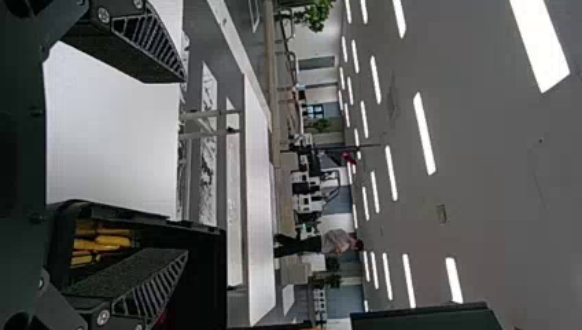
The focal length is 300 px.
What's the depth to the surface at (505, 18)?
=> 241.9 centimeters
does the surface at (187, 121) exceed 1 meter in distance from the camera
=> Yes
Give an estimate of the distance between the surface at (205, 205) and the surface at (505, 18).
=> 299.7 centimeters
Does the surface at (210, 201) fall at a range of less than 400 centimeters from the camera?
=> Yes
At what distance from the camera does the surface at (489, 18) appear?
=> 263.7 centimeters
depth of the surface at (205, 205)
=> 270.1 centimeters
